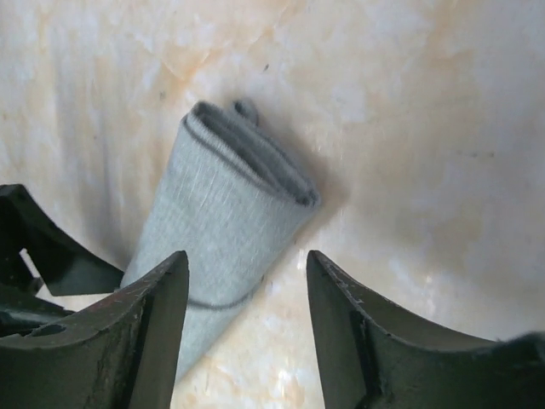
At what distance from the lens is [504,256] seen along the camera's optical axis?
13.9cm

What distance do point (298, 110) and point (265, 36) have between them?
42 millimetres

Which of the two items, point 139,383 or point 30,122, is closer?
point 139,383

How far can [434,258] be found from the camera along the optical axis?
0.508ft

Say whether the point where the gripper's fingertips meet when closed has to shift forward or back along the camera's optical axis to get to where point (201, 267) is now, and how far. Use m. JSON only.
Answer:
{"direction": "forward", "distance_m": 0.042}

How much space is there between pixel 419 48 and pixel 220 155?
93 millimetres

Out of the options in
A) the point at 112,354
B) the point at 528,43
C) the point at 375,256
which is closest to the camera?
the point at 112,354

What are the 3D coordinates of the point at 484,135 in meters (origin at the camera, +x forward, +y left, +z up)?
(0.136, -0.077, 0.025)

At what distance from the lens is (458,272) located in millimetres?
150

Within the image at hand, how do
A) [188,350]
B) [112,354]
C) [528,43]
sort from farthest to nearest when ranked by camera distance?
[188,350] > [528,43] > [112,354]

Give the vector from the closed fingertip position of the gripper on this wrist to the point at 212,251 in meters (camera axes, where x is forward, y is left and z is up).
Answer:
(0.037, 0.020, -0.002)

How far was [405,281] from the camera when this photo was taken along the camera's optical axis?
164mm

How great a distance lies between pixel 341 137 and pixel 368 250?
0.175ft

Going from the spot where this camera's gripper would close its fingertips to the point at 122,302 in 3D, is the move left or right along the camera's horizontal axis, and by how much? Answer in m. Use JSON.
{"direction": "left", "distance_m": 0.027}

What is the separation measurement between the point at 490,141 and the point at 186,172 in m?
0.13

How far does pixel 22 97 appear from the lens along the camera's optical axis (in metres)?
0.38

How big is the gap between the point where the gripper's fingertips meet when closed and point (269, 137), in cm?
6.7

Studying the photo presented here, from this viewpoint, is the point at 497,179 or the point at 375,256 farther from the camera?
the point at 375,256

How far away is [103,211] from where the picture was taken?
1.045 ft

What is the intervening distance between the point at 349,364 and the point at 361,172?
9.9cm

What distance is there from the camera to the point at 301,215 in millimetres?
171

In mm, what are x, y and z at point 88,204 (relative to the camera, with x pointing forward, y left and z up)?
(333, 170, 0)

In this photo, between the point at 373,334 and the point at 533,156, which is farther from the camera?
the point at 533,156

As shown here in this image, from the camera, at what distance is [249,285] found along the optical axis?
193 mm

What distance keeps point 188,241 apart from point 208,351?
0.11 metres

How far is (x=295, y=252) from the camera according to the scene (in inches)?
7.79

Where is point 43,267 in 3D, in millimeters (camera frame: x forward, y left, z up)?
(286, 184, -50)
